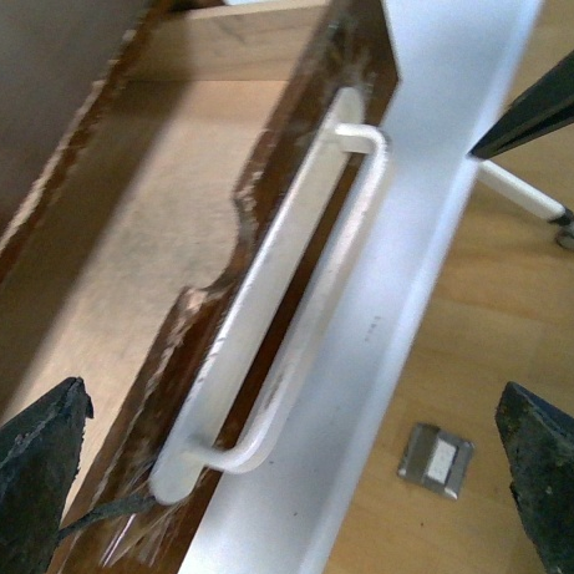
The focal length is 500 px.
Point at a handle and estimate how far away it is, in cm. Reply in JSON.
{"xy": [187, 451], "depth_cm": 18.9}
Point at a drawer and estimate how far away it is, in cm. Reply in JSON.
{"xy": [159, 192], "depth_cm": 32.2}
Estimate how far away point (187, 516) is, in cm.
21.9
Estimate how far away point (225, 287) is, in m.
0.197
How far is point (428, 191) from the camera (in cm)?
38.7
